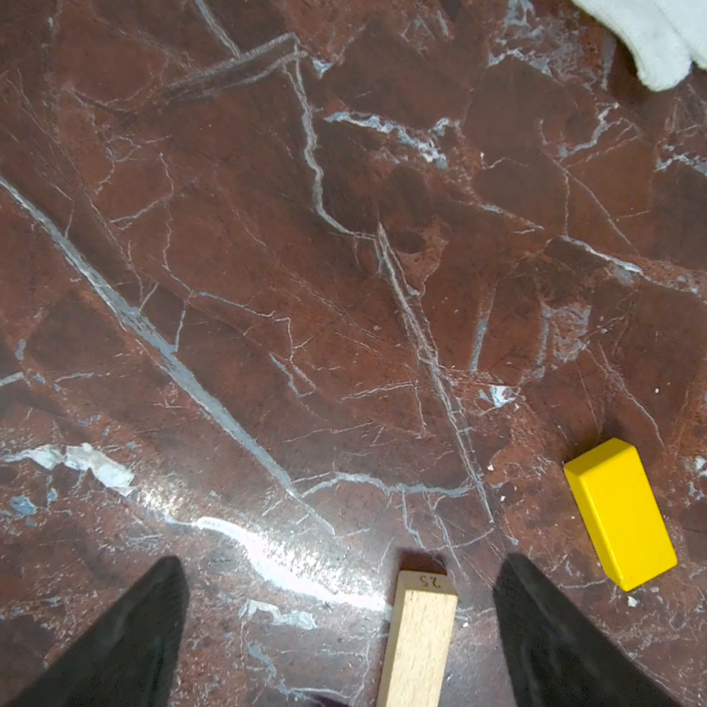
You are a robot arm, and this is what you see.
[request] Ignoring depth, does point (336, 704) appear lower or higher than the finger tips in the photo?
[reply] lower
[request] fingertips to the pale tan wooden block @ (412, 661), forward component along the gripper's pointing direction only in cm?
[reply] 3.9
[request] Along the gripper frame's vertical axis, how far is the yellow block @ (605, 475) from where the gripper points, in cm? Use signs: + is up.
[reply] -3.9
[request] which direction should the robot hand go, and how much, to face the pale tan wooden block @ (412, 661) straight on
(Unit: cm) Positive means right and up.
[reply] (+3.2, -11.1)
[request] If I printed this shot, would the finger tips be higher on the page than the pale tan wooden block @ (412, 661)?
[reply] yes
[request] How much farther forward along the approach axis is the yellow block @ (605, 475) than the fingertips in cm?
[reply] 7.3
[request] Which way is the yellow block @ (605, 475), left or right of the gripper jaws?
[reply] right
